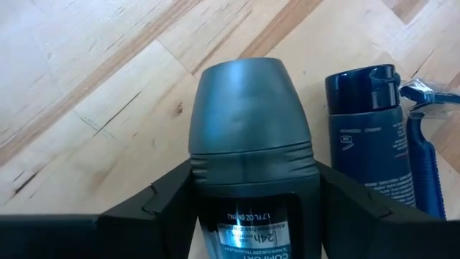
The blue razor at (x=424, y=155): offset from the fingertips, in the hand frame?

right: 0.085 metres, up: 0.005 metres, forward: 0.006 metres

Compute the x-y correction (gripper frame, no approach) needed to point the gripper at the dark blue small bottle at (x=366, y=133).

right: 0.044 metres, up: 0.023 metres

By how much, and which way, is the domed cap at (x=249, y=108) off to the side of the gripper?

left: 0.004 metres

